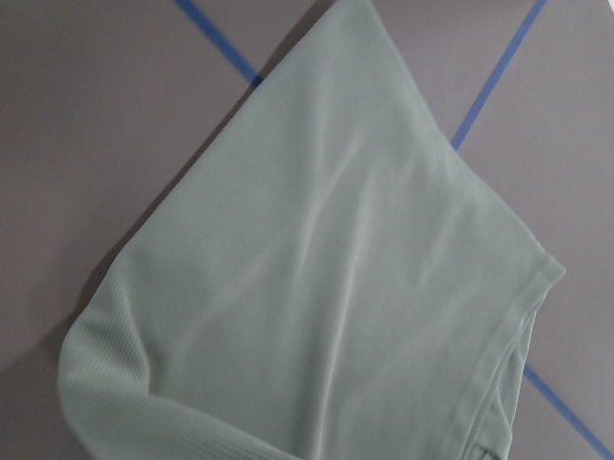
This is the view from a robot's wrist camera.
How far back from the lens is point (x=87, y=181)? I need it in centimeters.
31.6
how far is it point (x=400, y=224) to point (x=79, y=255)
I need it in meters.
0.233
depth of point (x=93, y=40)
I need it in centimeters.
32.3
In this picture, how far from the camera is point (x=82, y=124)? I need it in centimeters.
31.7
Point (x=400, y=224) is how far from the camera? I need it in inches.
16.9
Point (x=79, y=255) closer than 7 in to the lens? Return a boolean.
False
